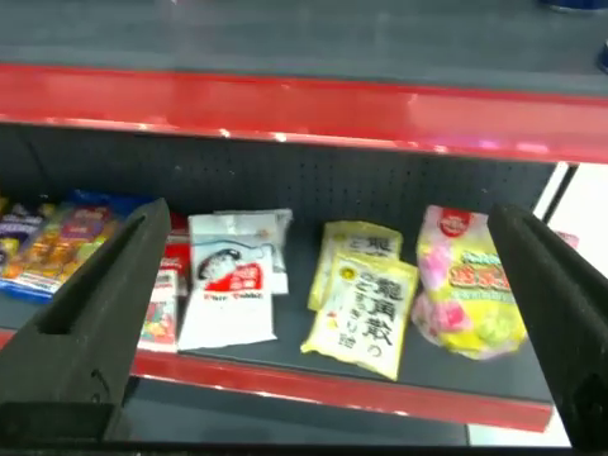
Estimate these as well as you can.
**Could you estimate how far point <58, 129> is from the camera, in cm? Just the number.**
72.4

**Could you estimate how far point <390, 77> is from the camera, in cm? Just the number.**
26.8

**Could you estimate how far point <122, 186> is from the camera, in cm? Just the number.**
79.8

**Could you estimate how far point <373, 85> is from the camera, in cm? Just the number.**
26.6

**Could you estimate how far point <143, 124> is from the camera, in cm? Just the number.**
28.9

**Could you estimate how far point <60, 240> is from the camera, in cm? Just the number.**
71.1

